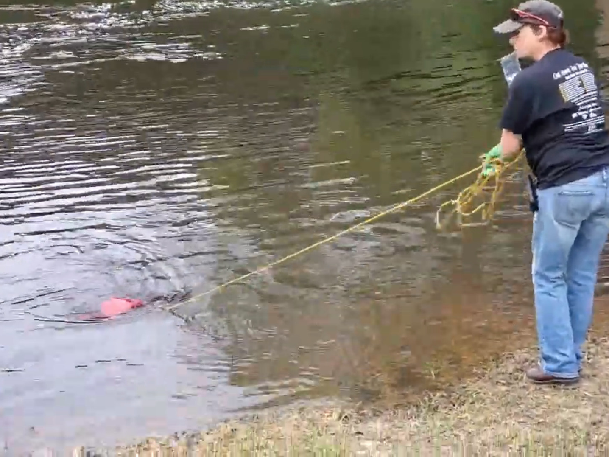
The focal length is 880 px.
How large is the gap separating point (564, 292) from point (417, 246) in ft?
8.96

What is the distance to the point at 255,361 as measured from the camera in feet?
18.2

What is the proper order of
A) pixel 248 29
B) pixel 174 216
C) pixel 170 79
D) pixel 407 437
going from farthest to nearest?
pixel 248 29, pixel 170 79, pixel 174 216, pixel 407 437

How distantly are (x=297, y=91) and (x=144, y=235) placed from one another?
6535mm

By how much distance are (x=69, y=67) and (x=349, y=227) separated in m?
10.9

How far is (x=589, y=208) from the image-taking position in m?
4.38

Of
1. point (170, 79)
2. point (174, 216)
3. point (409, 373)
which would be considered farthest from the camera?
point (170, 79)

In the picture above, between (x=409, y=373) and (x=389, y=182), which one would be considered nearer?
(x=409, y=373)

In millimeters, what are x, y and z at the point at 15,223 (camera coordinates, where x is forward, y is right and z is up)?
(8632, -2777, 49)

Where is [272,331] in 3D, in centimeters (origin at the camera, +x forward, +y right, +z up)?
(597, -22, -69)

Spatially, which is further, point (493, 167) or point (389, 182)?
point (389, 182)

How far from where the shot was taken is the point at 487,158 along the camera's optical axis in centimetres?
482

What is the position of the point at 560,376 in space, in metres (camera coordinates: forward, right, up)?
(4.65, 1.36, -0.78)

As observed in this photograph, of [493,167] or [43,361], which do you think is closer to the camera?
[493,167]

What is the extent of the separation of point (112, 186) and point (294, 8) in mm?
16449

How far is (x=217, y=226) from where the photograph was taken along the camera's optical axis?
8163 millimetres

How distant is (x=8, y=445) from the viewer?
15.9 ft

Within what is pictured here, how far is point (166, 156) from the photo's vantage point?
1074 cm

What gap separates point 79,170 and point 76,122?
8.90 feet

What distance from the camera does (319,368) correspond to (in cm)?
535

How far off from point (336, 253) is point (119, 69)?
10.7m

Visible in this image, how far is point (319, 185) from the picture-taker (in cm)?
910

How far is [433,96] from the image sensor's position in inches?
514
